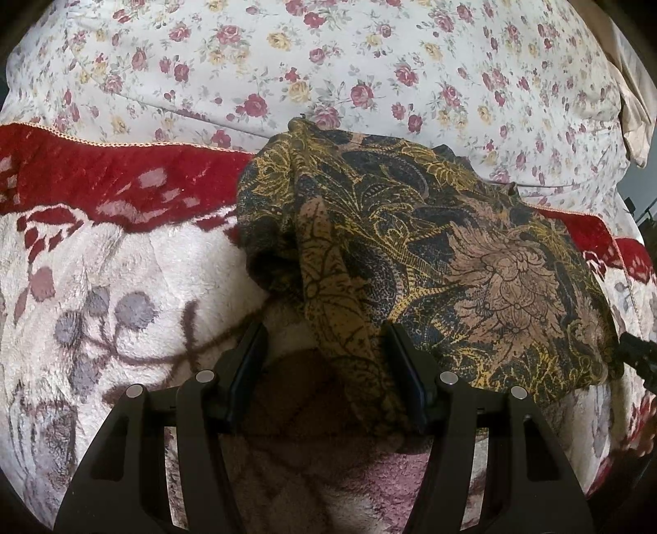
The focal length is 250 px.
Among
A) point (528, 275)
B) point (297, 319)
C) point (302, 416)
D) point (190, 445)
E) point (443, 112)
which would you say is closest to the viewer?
point (190, 445)

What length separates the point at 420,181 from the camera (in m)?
0.20

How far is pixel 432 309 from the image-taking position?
123mm

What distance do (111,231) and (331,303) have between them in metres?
0.16

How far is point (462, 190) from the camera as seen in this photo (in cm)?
21.9

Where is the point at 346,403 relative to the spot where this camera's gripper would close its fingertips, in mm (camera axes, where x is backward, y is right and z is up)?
(25, 10, -27)

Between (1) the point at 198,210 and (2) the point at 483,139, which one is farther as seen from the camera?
(2) the point at 483,139

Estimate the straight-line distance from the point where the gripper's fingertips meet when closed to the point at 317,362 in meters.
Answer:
0.02

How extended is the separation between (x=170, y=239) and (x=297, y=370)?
115 mm

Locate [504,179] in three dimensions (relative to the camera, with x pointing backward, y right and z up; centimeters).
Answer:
(-28.4, 26.3, 13.2)

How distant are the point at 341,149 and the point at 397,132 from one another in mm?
92

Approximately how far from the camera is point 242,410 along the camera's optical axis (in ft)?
0.24

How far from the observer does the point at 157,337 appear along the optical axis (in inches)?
4.14

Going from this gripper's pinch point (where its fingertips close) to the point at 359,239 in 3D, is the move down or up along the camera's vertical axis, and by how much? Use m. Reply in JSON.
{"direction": "up", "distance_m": 0.052}

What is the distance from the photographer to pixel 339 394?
10.8 cm

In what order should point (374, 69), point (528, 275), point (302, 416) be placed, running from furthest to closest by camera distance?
point (374, 69)
point (528, 275)
point (302, 416)

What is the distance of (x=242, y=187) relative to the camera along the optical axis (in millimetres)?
166

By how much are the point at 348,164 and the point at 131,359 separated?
19.5 centimetres

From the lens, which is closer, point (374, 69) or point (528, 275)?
point (528, 275)

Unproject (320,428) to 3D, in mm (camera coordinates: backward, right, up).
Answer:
(-97, -2, -71)

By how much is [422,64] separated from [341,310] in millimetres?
287

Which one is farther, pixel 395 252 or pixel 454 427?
pixel 395 252

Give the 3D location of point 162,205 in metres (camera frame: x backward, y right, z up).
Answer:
(-0.161, -0.125, 0.049)

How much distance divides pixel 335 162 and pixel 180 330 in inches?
6.07

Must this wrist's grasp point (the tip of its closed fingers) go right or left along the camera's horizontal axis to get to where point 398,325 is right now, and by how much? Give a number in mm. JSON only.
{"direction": "right", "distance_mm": 32}

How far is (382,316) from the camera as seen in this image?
115 millimetres

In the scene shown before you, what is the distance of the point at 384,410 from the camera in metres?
0.09
